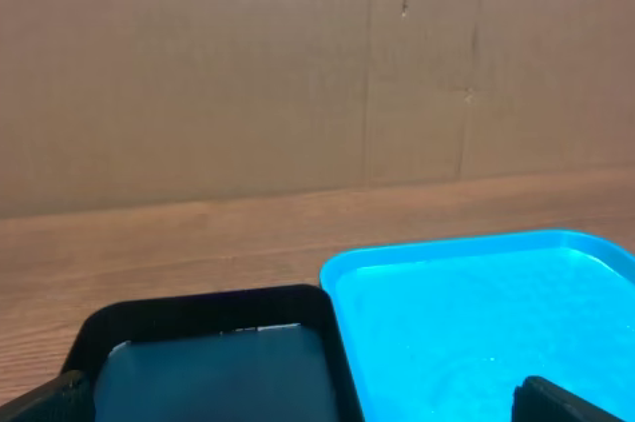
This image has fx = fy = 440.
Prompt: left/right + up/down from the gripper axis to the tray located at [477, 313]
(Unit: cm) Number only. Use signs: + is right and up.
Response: 14.9, -14.8

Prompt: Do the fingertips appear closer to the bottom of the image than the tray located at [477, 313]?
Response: yes

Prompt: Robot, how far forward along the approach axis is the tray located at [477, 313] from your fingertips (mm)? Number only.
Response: 238

